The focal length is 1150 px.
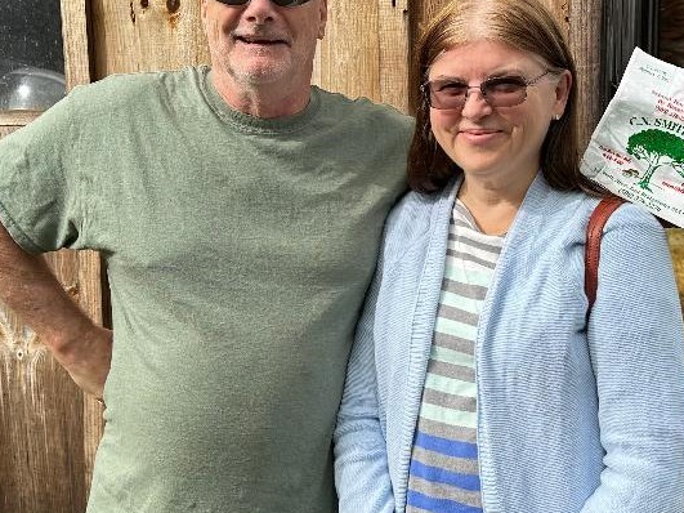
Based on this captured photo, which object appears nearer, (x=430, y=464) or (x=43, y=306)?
(x=430, y=464)

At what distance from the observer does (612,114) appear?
1.83 metres

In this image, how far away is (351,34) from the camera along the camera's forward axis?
2542 millimetres

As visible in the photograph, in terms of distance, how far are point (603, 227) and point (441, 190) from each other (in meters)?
0.34

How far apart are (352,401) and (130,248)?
46cm

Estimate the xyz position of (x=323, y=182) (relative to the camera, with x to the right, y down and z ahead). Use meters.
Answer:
(-0.03, -0.13, 1.97)

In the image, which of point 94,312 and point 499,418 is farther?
point 94,312

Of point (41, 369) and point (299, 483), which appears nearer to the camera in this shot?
point (299, 483)

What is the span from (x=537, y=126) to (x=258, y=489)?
772 mm

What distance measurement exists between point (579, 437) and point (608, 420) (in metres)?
0.06

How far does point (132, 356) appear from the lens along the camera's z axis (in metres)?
2.05

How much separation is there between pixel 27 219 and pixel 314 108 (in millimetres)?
546

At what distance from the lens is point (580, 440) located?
5.41ft

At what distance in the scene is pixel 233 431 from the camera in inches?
76.6

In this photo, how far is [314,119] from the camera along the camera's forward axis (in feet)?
6.61

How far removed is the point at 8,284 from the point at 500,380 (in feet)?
3.31

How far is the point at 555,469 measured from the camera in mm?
1641

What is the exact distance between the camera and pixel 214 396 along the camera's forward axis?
6.37 feet

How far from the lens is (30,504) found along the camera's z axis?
2954mm

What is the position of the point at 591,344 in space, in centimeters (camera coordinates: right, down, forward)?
(36, 13, 163)

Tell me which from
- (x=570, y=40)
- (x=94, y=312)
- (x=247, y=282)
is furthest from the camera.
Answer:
(x=94, y=312)

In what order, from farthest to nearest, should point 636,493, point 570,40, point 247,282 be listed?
1. point 570,40
2. point 247,282
3. point 636,493

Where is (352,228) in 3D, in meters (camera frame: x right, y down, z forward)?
(0.02, -0.05, 1.95)
